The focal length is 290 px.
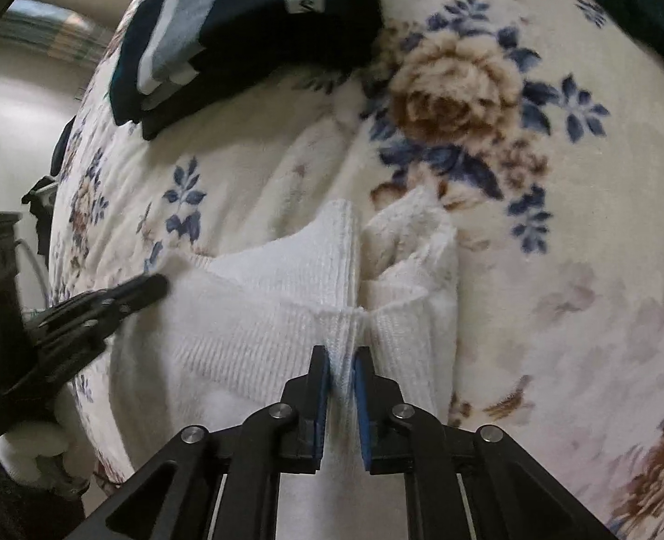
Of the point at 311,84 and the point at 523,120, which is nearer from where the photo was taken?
the point at 523,120

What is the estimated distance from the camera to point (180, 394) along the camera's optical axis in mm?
152

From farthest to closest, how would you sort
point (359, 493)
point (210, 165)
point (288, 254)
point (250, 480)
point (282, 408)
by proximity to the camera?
point (210, 165)
point (288, 254)
point (359, 493)
point (282, 408)
point (250, 480)

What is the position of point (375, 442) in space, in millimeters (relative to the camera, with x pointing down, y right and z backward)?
(45, 11, -64)

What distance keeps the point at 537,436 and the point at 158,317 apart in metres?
0.25

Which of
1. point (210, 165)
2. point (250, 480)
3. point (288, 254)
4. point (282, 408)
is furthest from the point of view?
point (210, 165)

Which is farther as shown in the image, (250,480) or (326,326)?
(326,326)

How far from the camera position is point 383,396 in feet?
0.27

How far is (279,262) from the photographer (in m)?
0.15

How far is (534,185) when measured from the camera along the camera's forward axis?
0.419 feet

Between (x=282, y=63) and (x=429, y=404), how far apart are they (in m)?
0.26

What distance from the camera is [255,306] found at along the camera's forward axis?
14.1 cm

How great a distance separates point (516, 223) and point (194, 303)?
19.3 cm

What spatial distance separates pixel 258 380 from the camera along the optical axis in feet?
0.42

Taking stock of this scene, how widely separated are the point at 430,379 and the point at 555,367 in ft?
0.27

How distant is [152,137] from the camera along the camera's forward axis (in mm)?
271

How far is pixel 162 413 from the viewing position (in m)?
0.16

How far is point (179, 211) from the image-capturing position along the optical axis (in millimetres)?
234

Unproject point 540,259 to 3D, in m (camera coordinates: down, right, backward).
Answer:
(-0.007, 0.113, -0.126)

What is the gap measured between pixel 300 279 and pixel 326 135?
0.11 meters

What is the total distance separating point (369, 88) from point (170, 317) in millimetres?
205

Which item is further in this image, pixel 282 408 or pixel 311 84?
pixel 311 84

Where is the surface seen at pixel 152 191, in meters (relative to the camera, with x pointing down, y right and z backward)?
(-0.087, -0.194, -0.257)
